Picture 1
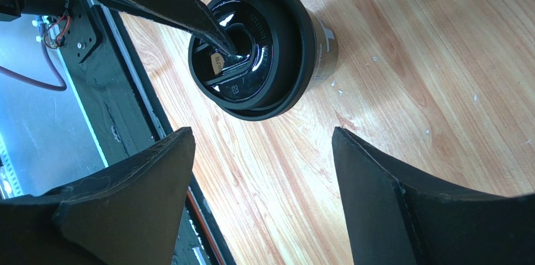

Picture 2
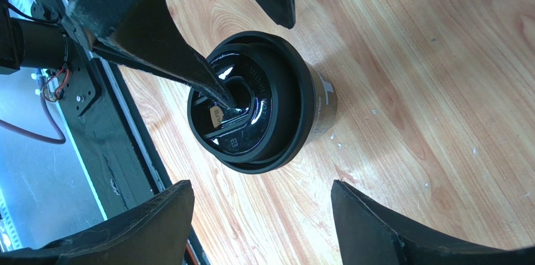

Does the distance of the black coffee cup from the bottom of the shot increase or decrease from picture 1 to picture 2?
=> decrease
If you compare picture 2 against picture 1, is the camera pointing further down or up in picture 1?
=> down
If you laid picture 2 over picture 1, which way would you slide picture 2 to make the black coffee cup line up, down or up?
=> up
